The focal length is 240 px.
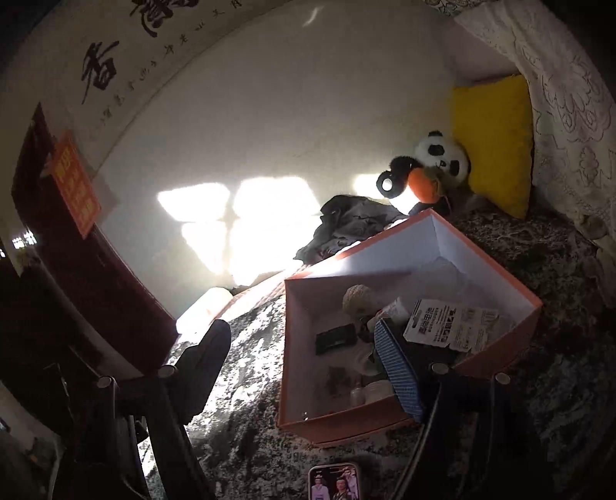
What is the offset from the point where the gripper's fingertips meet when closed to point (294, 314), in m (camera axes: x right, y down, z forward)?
(-0.016, 0.059, 0.294)

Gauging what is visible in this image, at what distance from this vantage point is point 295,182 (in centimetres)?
74.3

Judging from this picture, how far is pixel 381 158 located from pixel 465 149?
0.28 m

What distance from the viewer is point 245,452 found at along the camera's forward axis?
1.038 feet

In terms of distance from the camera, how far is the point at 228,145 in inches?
26.85

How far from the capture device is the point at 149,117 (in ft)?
2.00

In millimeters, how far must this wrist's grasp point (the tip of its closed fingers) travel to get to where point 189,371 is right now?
70

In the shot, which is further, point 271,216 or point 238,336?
point 271,216

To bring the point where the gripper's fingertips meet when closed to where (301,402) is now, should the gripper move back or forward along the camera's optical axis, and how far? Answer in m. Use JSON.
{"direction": "forward", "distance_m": 0.160}

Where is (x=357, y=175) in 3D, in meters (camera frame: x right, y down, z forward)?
(0.178, -0.279, 0.724)

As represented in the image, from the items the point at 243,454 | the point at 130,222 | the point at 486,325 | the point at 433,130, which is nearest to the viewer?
the point at 486,325

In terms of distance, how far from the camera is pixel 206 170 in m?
0.72

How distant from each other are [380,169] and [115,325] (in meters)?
2.02

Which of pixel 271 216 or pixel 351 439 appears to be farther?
pixel 271 216

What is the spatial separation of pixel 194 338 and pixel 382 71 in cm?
111.2

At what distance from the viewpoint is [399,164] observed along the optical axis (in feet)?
1.84

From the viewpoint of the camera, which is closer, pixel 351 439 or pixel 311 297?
pixel 351 439

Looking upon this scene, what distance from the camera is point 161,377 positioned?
0.218ft

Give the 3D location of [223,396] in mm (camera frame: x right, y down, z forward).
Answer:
(-186, 317, 466)

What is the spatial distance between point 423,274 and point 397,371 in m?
0.42

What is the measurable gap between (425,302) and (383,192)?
1.244ft

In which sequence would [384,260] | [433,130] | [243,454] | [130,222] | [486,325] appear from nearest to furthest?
1. [486,325]
2. [243,454]
3. [384,260]
4. [433,130]
5. [130,222]

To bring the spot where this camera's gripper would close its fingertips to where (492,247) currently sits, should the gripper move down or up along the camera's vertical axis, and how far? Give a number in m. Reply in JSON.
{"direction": "up", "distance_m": 0.065}

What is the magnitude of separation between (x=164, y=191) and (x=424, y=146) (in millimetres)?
895

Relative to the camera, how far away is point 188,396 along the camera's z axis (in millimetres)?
66

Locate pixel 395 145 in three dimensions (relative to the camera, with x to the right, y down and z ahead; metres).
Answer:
(0.301, -0.377, 0.662)

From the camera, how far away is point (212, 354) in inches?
3.58
